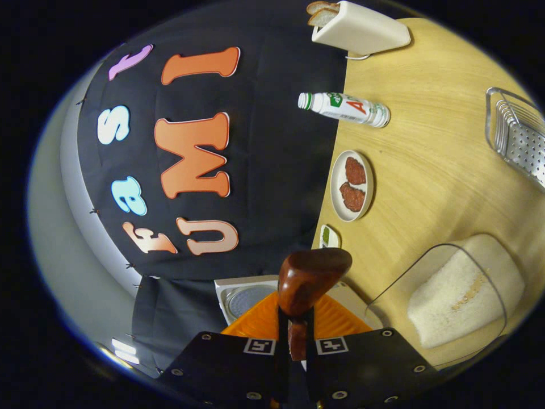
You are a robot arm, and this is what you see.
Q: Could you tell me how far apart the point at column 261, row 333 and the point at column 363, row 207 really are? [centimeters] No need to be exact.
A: 42
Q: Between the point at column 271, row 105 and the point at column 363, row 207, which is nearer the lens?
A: point at column 363, row 207
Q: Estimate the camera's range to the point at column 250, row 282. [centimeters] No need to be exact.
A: 45
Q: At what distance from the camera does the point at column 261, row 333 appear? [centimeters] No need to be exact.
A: 7
